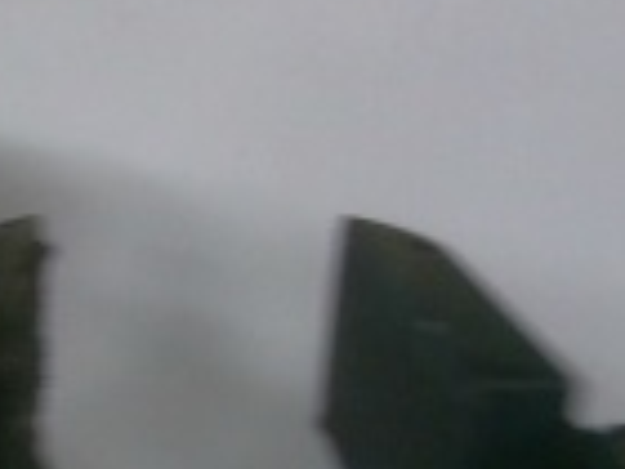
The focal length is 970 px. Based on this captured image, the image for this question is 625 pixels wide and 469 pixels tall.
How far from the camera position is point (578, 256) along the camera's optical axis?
194mm

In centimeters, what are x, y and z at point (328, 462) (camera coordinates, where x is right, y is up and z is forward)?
(0.2, -3.8, 16.8)

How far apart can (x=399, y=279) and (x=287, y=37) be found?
136 mm

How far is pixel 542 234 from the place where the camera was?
196mm

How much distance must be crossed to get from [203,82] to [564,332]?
3.42 inches

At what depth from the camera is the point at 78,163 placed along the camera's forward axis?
19.6 cm

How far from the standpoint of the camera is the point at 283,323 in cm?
18.1

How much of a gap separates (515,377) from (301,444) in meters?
0.097

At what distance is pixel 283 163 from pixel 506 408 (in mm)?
129

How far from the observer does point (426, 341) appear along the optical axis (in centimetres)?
8.3

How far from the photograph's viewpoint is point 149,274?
0.184m

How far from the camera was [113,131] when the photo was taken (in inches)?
7.91

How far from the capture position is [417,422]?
8.4 cm

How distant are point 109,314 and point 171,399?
0.81 inches

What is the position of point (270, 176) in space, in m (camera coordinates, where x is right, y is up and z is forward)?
(-0.009, 0.012, 0.198)

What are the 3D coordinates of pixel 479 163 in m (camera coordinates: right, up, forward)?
(0.031, 0.014, 0.204)

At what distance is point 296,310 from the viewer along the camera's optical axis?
182 millimetres

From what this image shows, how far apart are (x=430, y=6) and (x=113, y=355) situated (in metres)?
0.108
